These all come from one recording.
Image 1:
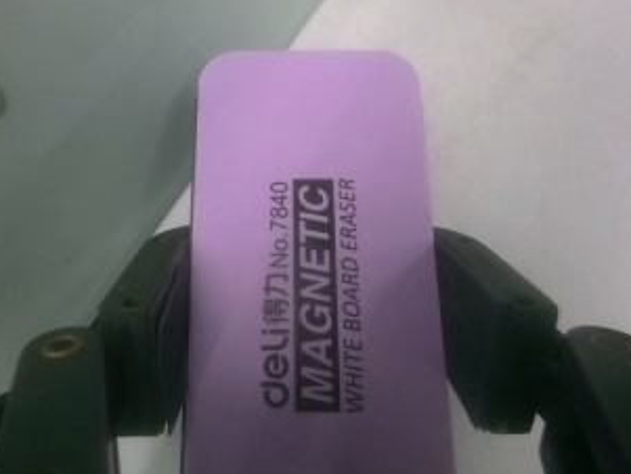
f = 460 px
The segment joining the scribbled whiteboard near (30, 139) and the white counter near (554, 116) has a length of 0.14 m.
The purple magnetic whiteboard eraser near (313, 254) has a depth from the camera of 0.08 m.
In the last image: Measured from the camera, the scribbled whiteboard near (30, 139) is 0.08 m away.
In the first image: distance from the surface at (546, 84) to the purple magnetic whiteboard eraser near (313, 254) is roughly 0.11 m
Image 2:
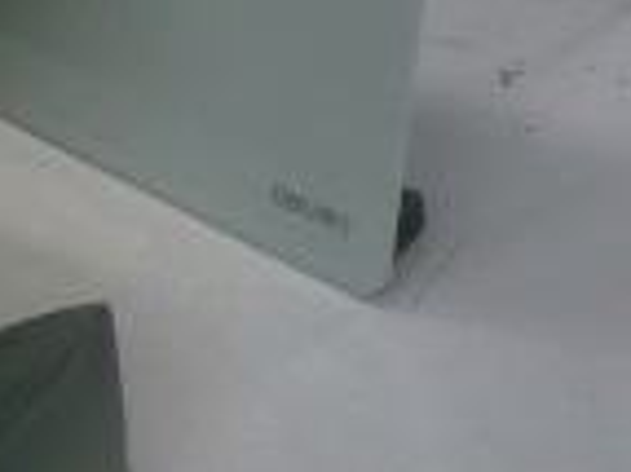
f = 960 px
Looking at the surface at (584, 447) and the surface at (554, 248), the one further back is the surface at (554, 248).
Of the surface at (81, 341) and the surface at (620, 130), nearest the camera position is the surface at (81, 341).
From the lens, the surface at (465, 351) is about 0.18 m away.
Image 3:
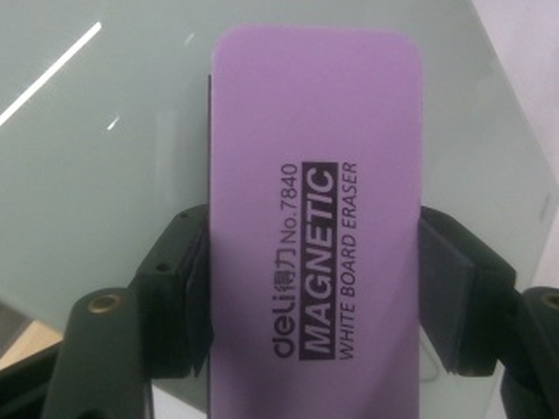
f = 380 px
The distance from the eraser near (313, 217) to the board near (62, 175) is 0.06 m.
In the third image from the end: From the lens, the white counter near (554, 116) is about 0.15 m away.
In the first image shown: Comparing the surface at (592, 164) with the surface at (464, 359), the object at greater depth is the surface at (592, 164).
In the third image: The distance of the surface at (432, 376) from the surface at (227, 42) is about 0.16 m.
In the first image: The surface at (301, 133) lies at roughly 0.09 m from the camera.
